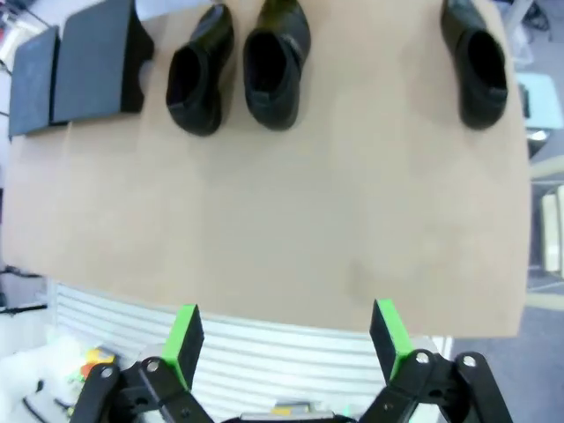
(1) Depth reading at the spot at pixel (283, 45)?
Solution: 39.4 cm
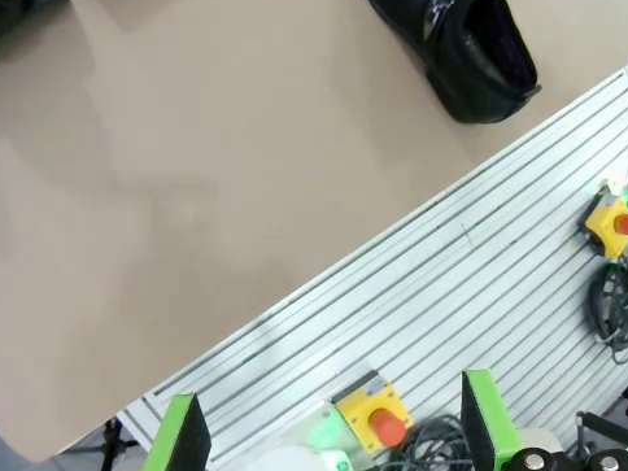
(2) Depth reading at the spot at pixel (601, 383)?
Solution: 75.9 cm
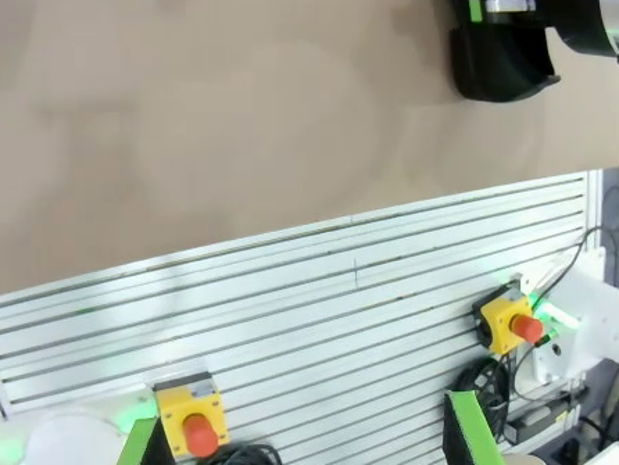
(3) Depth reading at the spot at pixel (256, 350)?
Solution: 62.9 cm
